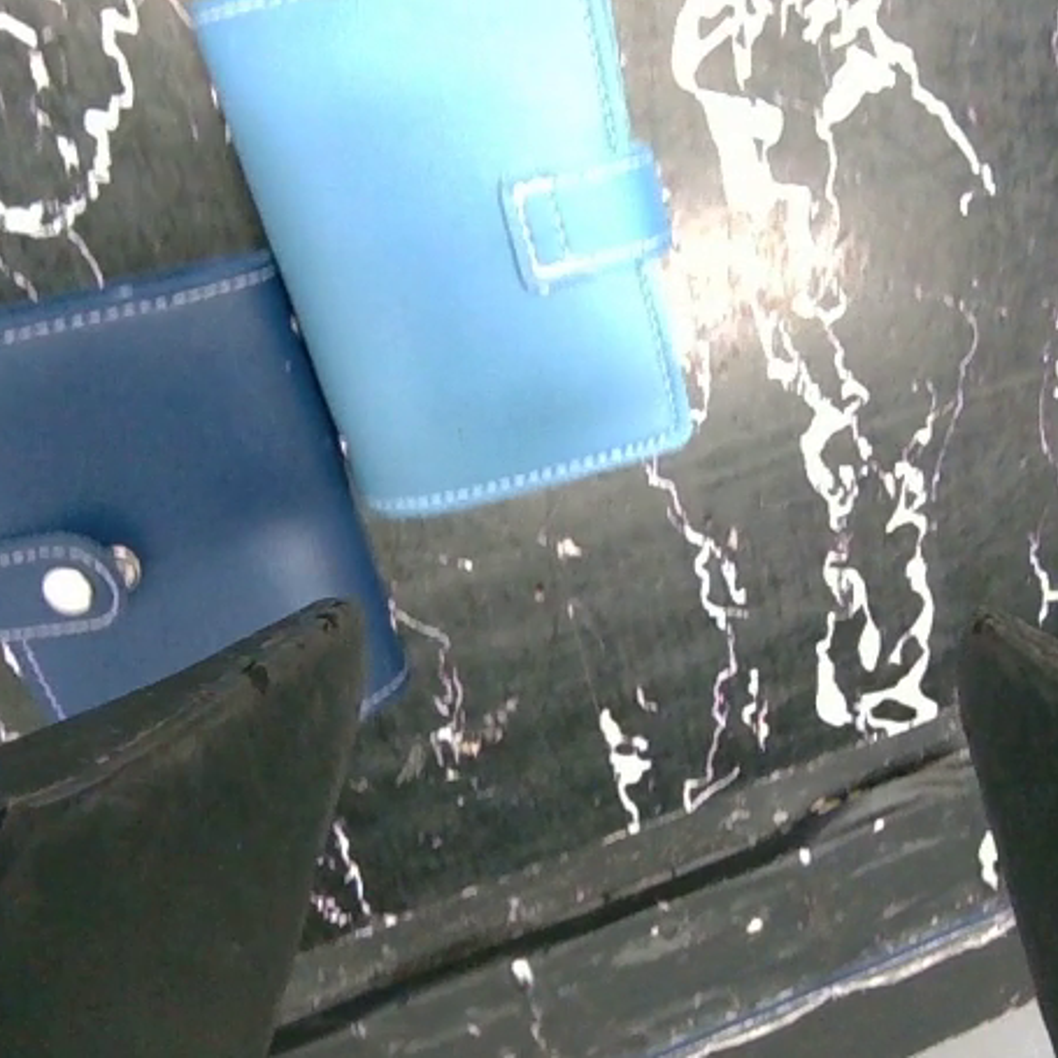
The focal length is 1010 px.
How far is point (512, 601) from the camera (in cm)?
25.8
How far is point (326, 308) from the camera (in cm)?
19.7
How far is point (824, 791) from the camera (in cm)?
32.0
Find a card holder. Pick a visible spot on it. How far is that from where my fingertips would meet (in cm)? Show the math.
Where the fingertips would meet: pixel (656, 629), depth ≈ 14.9 cm
Card holder: pixel (454, 184), depth ≈ 18.9 cm
Ahead = object depth − fingertip depth = 18.9 − 14.9 = 4.0 cm
Right of the fingertips ≈ -3.9 cm
Down from the fingertips ≈ -7.9 cm
Straight-line distance = √(ahead² + right² + down²) = √(4.0² + (-3.9)² + (-7.9)²) = 9.7 cm
